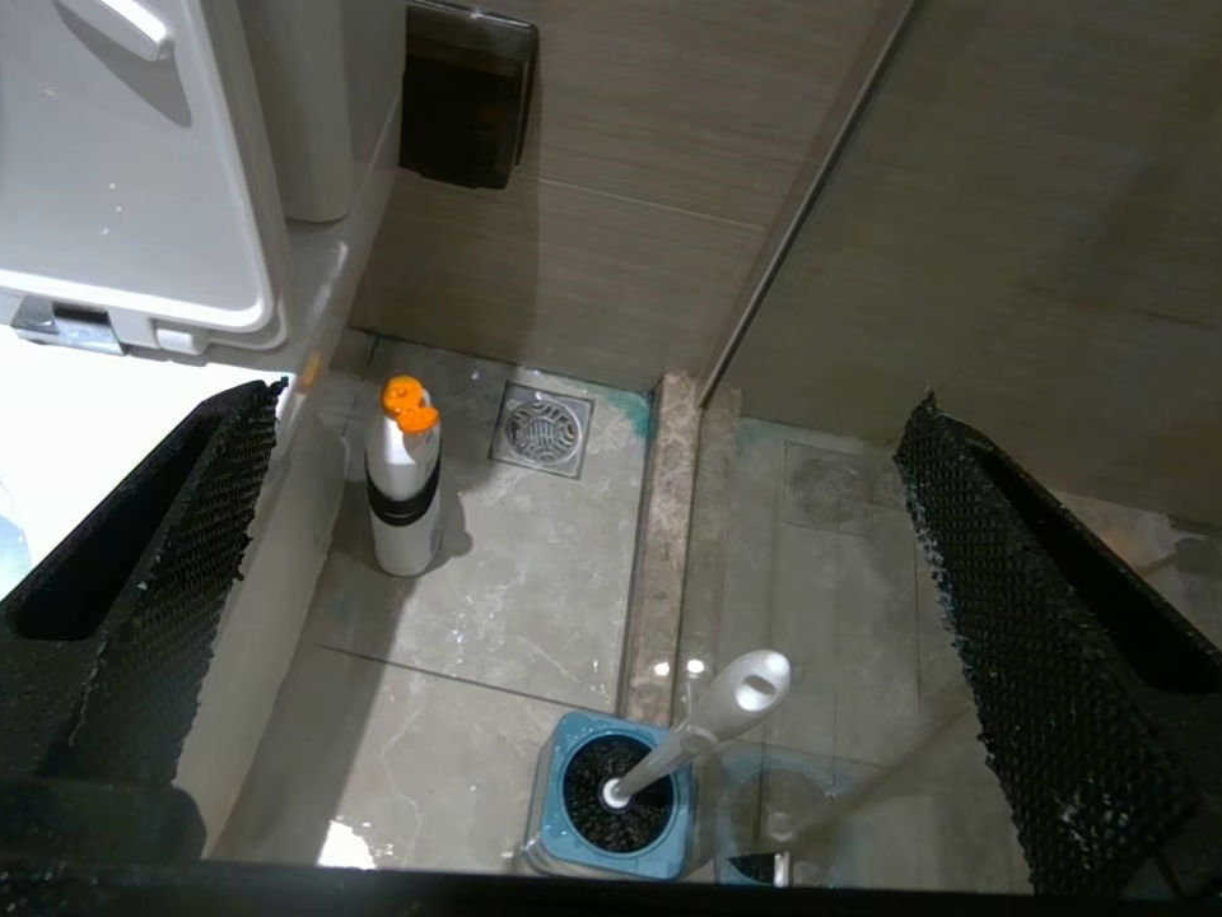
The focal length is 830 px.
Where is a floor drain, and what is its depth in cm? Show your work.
Position in the image: (542, 428)
Edges: (496, 421), (586, 440)
Size in pixels = sqrt((586 - 496)^2 + (440 - 421)^2) = 92 px
Physical size ≈ 9.9 cm
Distance from the camera = focal length * physical size / size in pixels = 830 * 9.9 / 92 = 89.3 cm
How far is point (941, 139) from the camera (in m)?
0.553
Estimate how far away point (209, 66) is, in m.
0.283
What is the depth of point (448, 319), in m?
0.868
